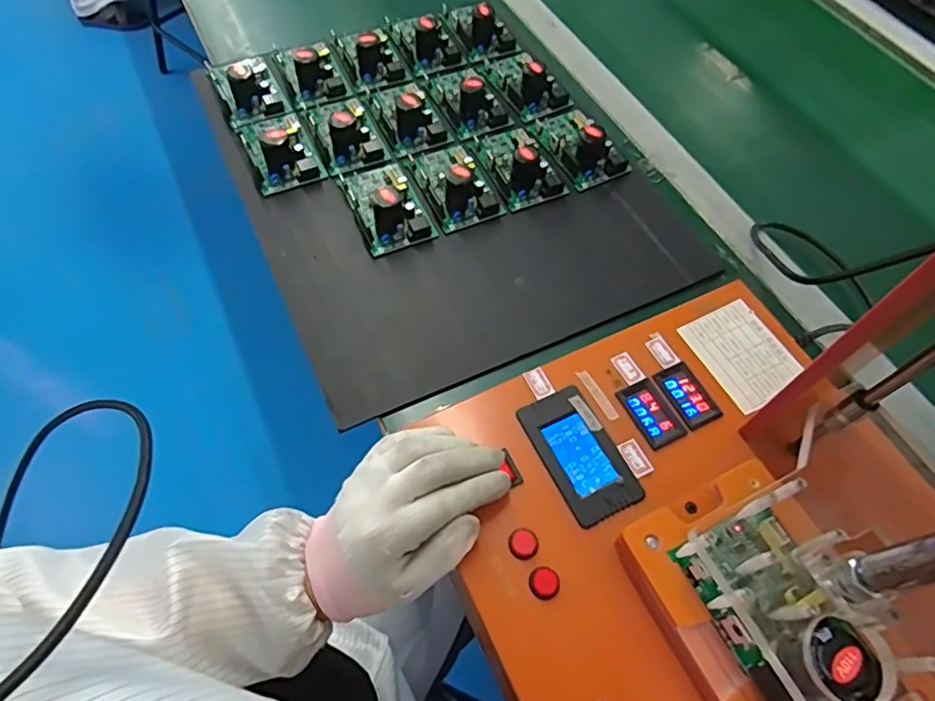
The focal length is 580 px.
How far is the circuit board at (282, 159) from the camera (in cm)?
63.0
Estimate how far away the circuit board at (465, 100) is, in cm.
68.4
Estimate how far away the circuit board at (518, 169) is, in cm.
63.4
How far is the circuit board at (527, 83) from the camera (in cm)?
70.5
